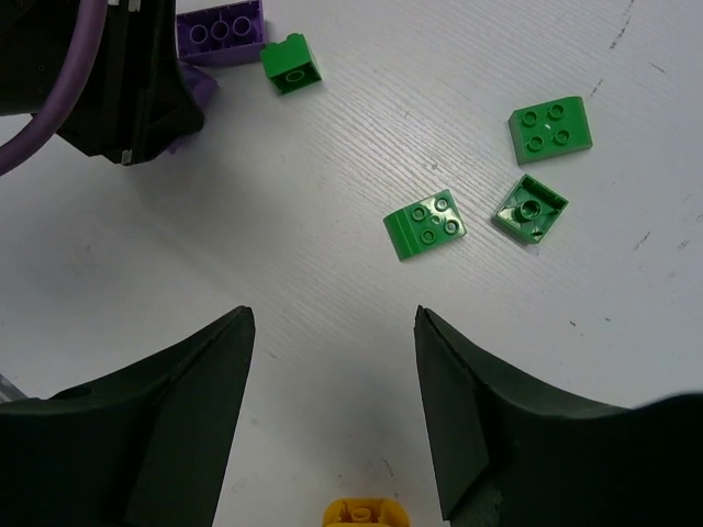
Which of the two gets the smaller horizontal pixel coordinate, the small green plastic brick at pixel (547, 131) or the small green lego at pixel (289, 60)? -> the small green lego
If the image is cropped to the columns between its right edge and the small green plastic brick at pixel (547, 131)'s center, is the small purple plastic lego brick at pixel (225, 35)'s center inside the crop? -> no
